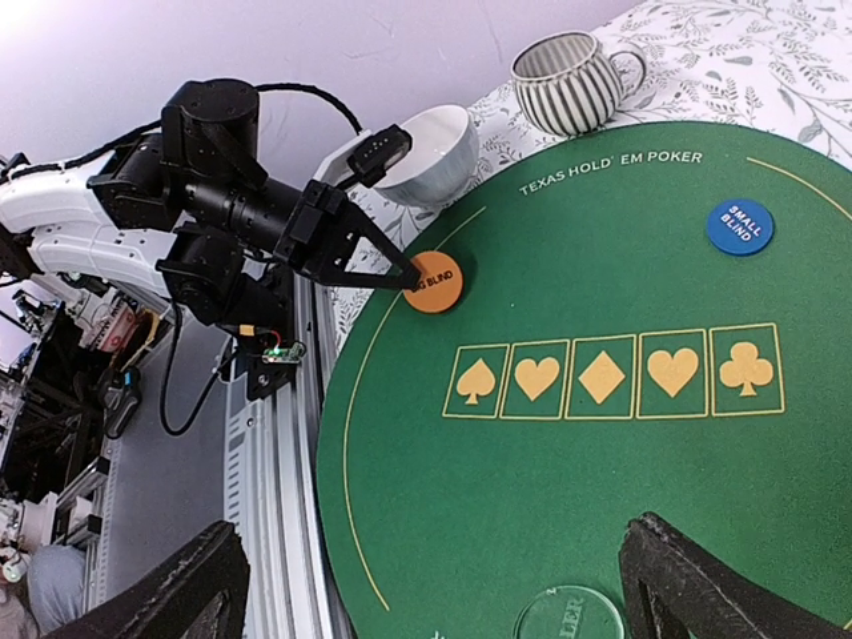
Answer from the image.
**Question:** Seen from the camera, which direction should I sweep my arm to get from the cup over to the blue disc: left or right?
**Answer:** Right

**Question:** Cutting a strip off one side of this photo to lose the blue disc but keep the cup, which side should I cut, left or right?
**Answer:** Right

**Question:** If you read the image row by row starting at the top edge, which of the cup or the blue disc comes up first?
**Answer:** The cup

